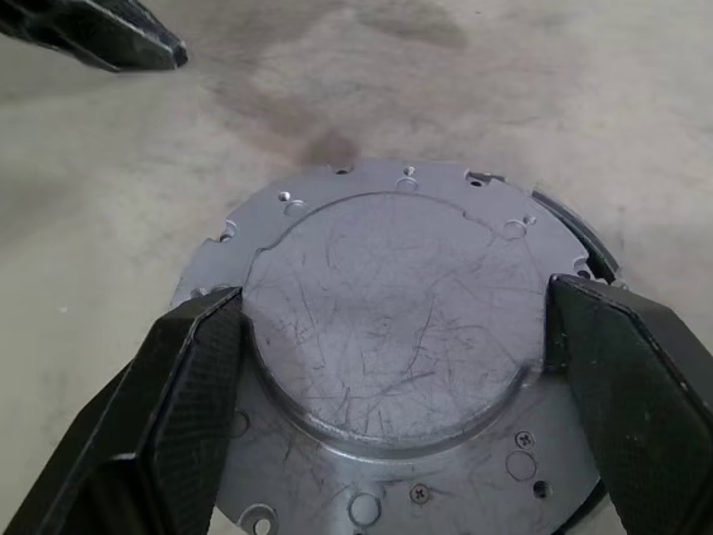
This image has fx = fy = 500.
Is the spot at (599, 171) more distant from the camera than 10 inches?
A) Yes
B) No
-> B
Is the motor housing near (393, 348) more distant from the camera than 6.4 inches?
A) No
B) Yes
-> A
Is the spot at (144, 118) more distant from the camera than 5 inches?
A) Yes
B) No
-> A
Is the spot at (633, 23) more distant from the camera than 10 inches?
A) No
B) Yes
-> A
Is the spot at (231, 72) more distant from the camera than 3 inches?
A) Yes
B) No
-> A
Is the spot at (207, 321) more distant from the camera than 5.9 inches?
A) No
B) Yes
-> A
